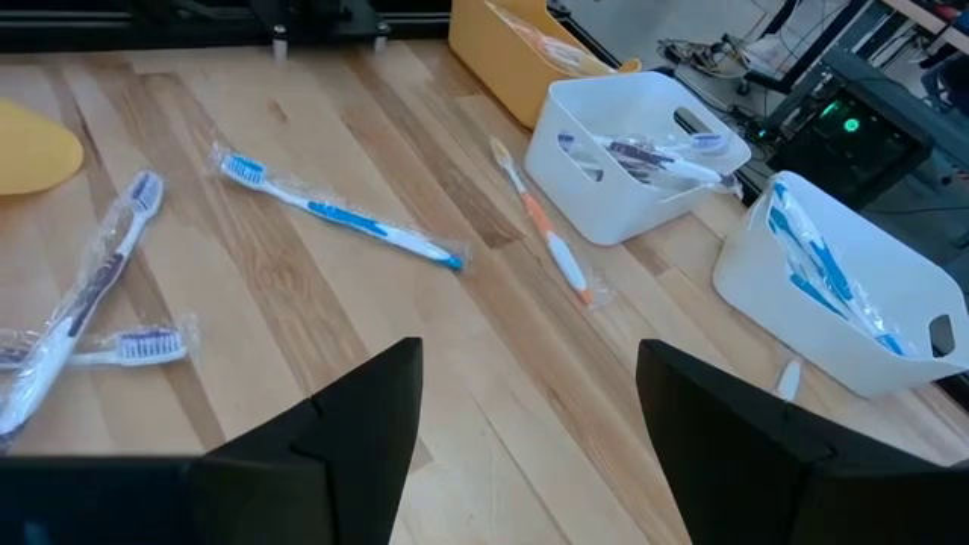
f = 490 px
Which wording, farther from or closer to, turns 'the orange-and-white toothbrush located at (x=560, y=250) is ___ the lens than the white toothbrush located at (x=52, y=350)' into an incorrect statement? Answer: Closer to.
Someone says the blue-and-white toothbrush located at (x=244, y=168) is nearer to the camera than the white toothbrush located at (x=52, y=350). Are they right? Answer: No.
If I pad the canvas so the blue-and-white toothbrush located at (x=244, y=168) ends up centred, which side needs no padding, right or left? Answer: Right.
A person faces the camera. To push the white toothbrush located at (x=52, y=350) toward the orange-and-white toothbrush located at (x=560, y=250), which way should they slide it, their left or right? Answer: Left.
After a horizontal flip of the picture, which one should I tell a viewer is the rightmost, the blue-and-white toothbrush located at (x=244, y=168) or the orange-and-white toothbrush located at (x=560, y=250)? Answer: The blue-and-white toothbrush.
After turning the picture upside down, would the blue-and-white toothbrush located at (x=244, y=168) end up nearer the top edge than the orange-and-white toothbrush located at (x=560, y=250)? Answer: No.
